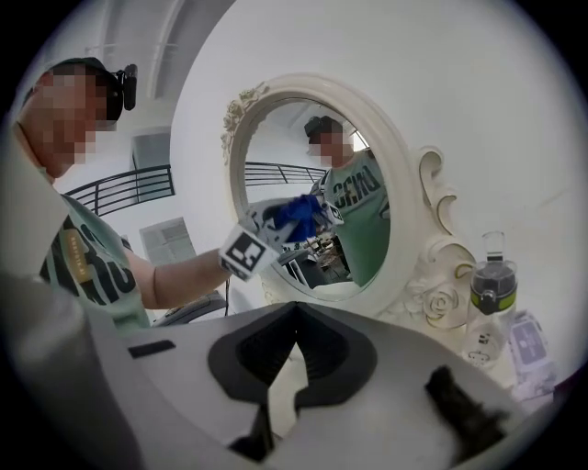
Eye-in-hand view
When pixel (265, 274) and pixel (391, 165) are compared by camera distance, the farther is pixel (265, 274).
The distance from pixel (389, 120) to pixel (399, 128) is 2.9 centimetres.
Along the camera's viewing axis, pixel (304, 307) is 9.4 centimetres out.
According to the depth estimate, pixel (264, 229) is 25.6 centimetres from the camera.
